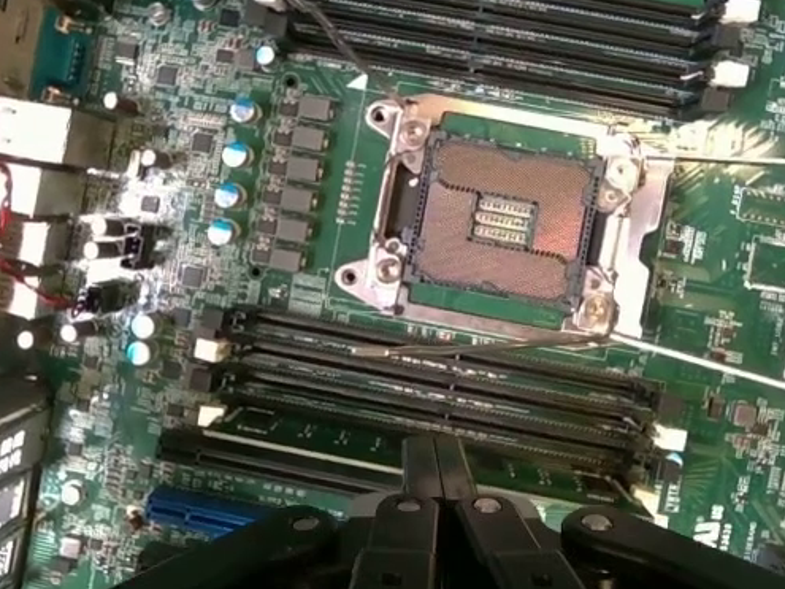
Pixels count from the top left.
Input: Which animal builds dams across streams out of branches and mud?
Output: The beaver
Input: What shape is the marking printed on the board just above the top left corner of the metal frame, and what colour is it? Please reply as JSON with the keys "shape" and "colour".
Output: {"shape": "triangle", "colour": "white"}
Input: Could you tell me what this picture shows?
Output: A robot gripper is held over a computer motherboard that has an open processor socket with rows of long black memory slots on either side.
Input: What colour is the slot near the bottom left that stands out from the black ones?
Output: Blue
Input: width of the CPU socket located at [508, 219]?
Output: About 2.3 in.
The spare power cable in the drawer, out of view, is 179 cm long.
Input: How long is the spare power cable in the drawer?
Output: The spare power cable is 179 cm long.
